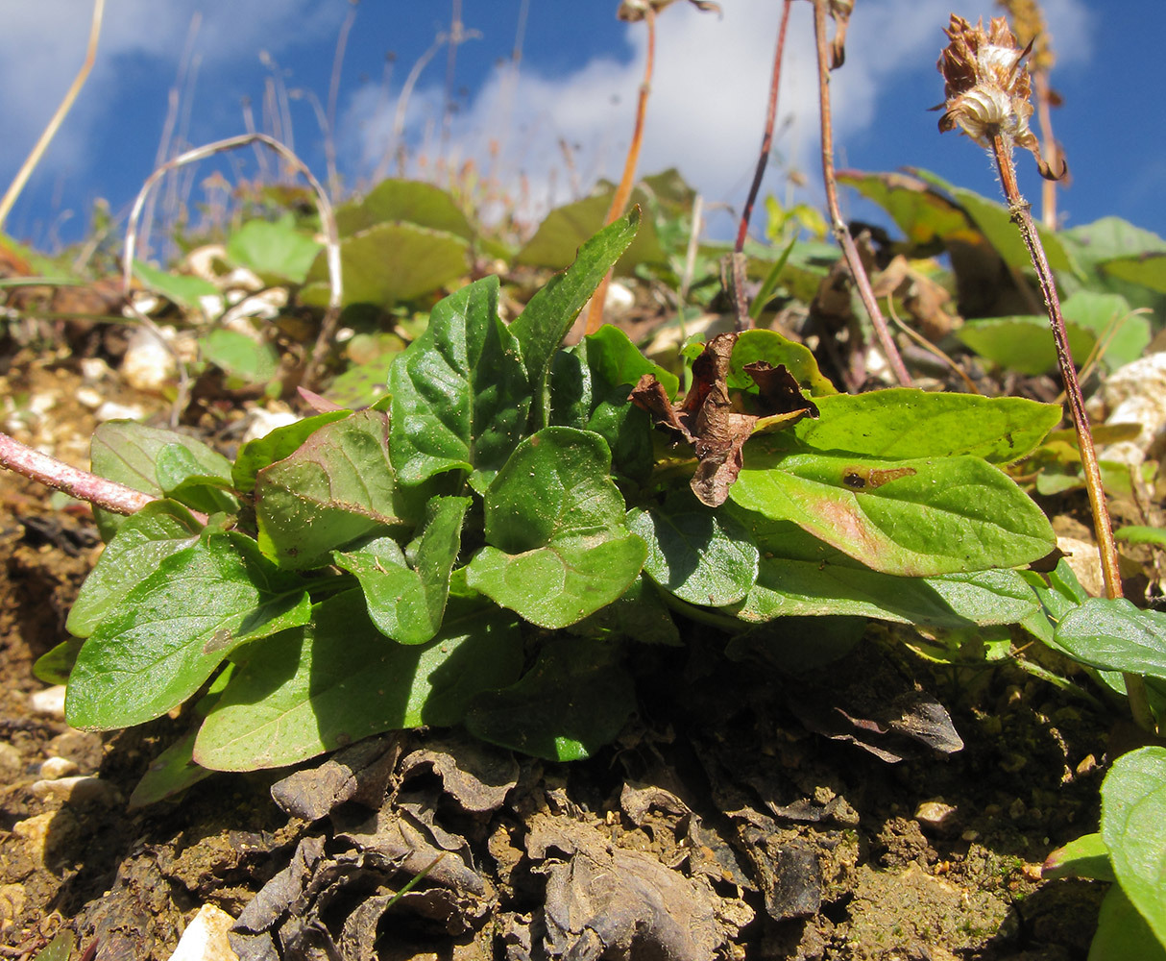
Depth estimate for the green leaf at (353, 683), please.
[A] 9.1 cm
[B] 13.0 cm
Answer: [B] 13.0 cm
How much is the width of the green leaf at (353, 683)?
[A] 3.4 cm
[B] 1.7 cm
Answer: [B] 1.7 cm
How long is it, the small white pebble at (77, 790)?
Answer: 1.3 cm
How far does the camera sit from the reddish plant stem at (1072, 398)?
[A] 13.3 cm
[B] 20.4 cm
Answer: [A] 13.3 cm
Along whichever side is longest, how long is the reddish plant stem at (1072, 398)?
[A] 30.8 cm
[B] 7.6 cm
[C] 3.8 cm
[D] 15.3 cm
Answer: [B] 7.6 cm
